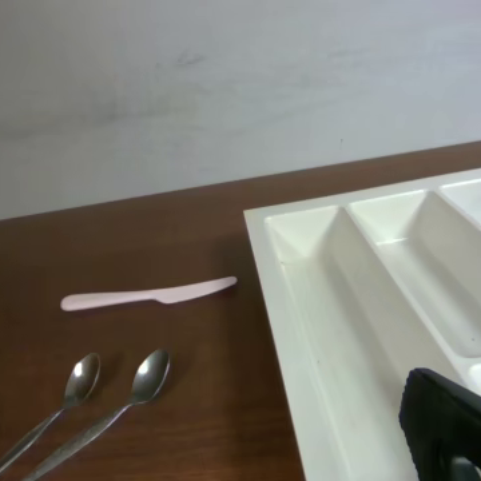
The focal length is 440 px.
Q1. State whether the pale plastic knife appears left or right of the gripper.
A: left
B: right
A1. A

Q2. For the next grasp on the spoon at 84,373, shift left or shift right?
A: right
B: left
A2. B

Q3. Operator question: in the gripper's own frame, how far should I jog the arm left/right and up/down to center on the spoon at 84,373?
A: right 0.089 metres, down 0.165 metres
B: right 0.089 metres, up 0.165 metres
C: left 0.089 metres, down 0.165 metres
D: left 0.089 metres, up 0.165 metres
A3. C

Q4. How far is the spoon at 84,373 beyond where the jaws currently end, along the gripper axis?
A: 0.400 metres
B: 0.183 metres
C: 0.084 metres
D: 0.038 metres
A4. B

